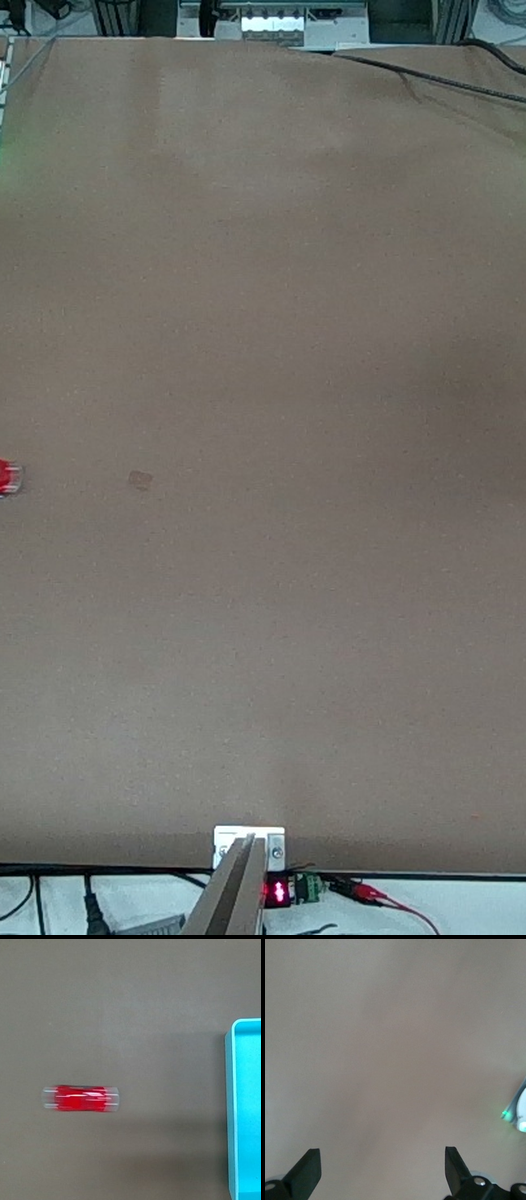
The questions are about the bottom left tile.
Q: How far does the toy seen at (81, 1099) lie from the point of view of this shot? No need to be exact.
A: Maybe 0.57 m.
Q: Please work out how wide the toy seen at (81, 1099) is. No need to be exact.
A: I'd estimate 0.04 m.
